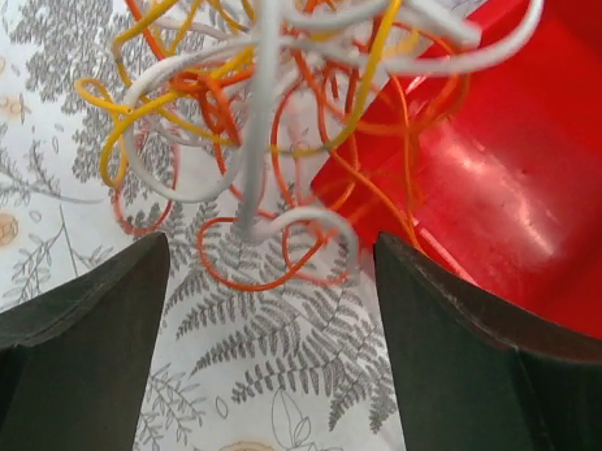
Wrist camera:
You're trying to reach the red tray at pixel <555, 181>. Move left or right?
right
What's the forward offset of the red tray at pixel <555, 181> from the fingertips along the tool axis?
Roughly 7.8 centimetres.
